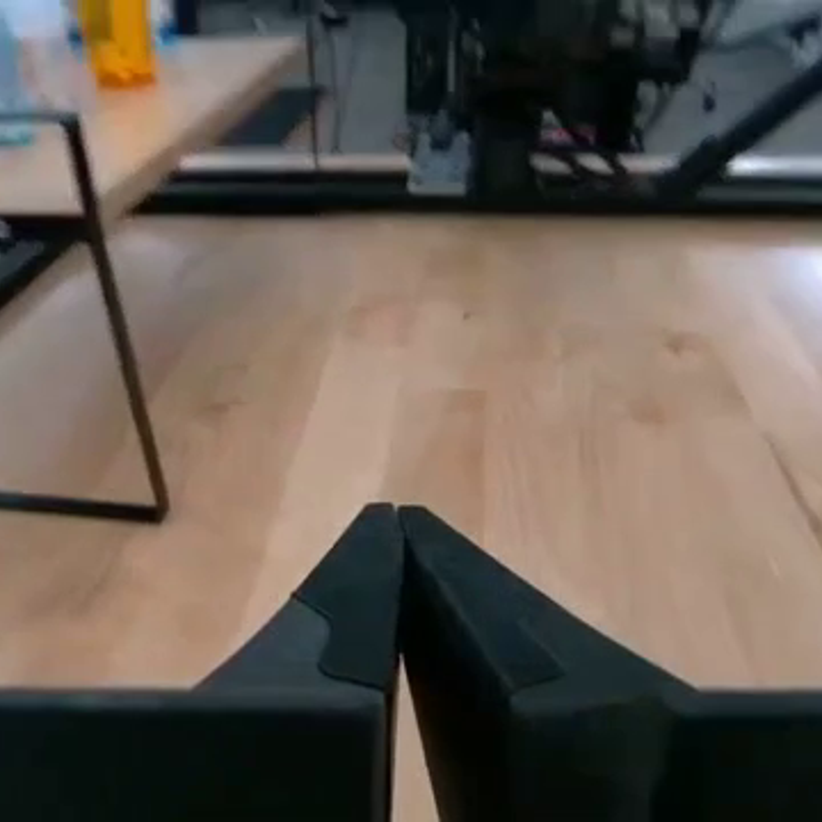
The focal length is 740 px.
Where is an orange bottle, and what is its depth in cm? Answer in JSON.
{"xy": [124, 60], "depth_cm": 43.6}
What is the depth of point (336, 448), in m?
0.381
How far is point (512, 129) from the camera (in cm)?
61.6
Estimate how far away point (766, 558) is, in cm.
30.4
